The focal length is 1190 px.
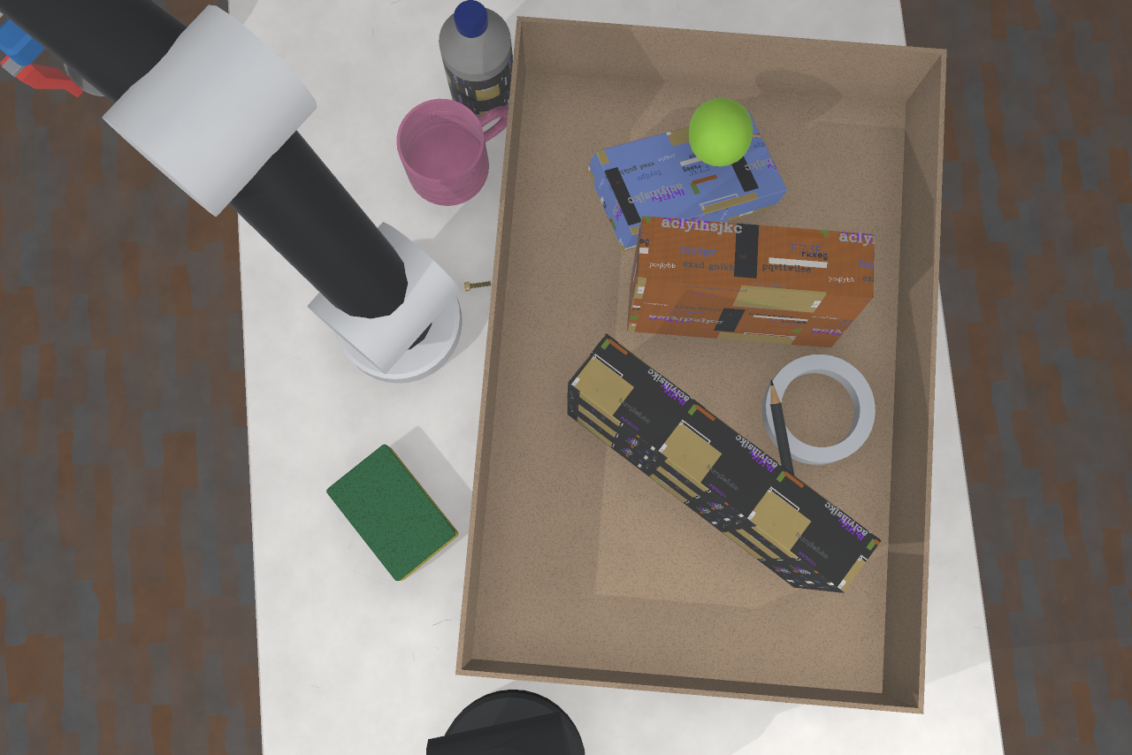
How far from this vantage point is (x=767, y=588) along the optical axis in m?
1.144

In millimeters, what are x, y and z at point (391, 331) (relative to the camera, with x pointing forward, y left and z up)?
(1041, 153, 40)

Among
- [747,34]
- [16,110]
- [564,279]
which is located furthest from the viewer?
[16,110]

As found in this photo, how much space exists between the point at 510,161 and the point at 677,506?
367mm

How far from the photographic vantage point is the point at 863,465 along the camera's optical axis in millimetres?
1163

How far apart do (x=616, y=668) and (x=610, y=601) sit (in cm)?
6.3

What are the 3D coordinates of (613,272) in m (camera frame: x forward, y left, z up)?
(1.192, -0.047, 0.105)

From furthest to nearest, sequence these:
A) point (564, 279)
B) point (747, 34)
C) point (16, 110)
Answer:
1. point (16, 110)
2. point (564, 279)
3. point (747, 34)

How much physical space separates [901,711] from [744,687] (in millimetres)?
138

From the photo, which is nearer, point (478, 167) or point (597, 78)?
point (478, 167)

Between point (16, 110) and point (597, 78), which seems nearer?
point (597, 78)

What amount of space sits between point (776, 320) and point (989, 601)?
906mm

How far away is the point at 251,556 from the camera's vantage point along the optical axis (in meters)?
1.802

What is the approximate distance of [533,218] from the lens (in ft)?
3.939

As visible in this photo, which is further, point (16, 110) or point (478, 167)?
point (16, 110)

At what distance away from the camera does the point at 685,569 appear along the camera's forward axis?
1147 millimetres

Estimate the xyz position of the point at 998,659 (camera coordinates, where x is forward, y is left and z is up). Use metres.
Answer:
(1.779, -0.646, -0.422)

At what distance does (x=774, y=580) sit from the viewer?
1146 millimetres

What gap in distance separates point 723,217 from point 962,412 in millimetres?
840

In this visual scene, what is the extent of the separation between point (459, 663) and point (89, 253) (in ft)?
3.822

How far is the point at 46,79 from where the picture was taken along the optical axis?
1.040 m

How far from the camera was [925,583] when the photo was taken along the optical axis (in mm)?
1030

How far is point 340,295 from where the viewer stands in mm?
986
